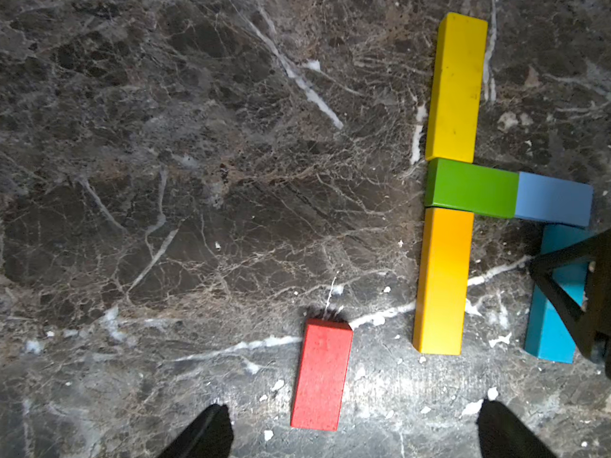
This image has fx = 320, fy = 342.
Query: Before approaching the yellow bar near (457,84), how far must I move horizontally and vertically to be lined up? Give it in millimeters.
Result: right 72; up 75
Query: I'd like to know the vertical offset, gripper frame, from my fingers' line to the green block near (468,187). Give it in millimeters.
Result: up 18
Query: How far apart sideways are the gripper tips and the orange-yellow bar near (442,280), and in what direction? Give it in millimeters.
Result: right 61
Query: How much do the fingers need to go left or right to get in line with the red block near (322,376)? Give it in millimeters.
Result: left 17
Query: is the green block near (468,187) on the gripper's right side
Answer yes or no.
Result: yes
